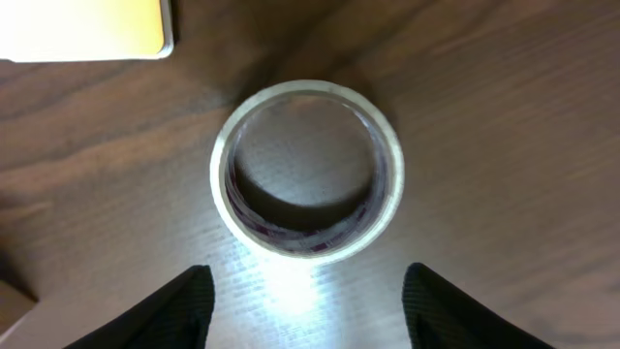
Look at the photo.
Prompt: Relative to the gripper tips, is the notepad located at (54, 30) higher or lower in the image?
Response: Higher.

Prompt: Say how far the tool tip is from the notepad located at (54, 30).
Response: 0.149 meters.

